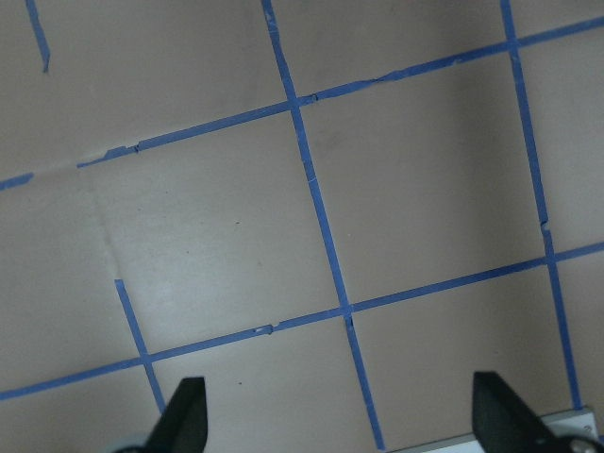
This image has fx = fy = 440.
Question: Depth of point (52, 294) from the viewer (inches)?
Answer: 20.1 in or so.

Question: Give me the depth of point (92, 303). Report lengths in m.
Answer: Looks like 0.512 m.

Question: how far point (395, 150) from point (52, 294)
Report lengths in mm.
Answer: 431 mm or so.

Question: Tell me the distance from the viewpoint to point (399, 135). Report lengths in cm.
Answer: Depth: 47.6 cm.

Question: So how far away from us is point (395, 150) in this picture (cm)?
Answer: Roughly 47.9 cm from the viewpoint.

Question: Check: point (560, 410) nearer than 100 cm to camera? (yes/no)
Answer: yes

